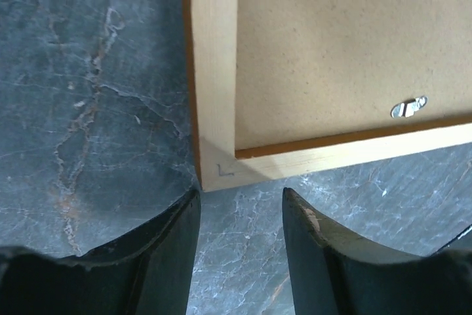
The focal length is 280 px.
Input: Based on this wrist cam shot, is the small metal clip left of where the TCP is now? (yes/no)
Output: no
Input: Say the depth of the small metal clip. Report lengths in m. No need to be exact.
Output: roughly 0.15m
